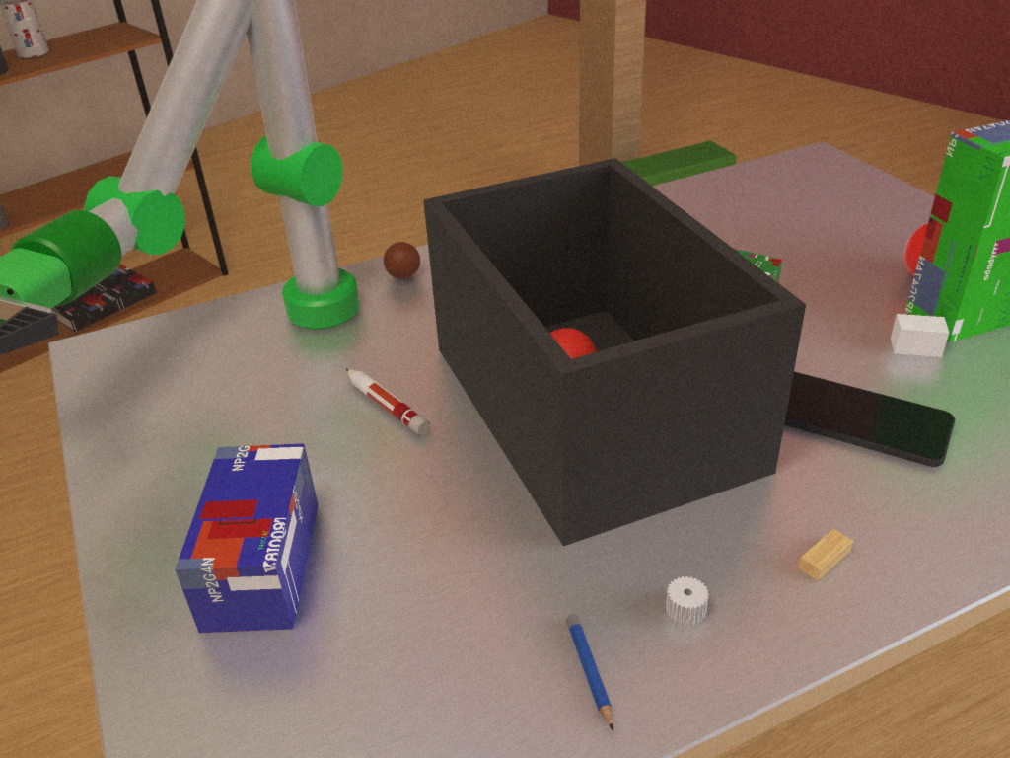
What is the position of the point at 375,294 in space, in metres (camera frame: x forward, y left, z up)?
(1.049, 0.147, 0.096)

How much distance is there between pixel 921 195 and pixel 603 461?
73.9cm

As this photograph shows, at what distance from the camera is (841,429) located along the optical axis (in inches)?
32.14

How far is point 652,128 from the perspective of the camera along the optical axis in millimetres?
3198

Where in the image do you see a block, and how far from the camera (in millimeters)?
(825, 554), 696 millimeters

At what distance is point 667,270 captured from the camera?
844 mm

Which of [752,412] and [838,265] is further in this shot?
[838,265]

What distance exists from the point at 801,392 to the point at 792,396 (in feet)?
0.04

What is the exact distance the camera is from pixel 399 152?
312.5 cm

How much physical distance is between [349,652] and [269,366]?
0.38 meters

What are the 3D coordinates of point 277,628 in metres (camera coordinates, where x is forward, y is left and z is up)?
(0.675, 0.166, -0.182)

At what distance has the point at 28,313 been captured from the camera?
703mm

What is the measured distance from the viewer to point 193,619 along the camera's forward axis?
2.189ft

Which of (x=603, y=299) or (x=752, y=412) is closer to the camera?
(x=752, y=412)

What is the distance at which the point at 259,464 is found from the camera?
718 millimetres

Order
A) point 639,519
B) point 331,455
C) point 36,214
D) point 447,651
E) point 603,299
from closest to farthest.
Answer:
point 447,651 → point 639,519 → point 331,455 → point 603,299 → point 36,214

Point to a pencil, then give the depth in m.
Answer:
(590, 668), 0.629 m

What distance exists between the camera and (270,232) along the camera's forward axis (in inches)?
106.13

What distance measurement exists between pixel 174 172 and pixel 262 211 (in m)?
2.02
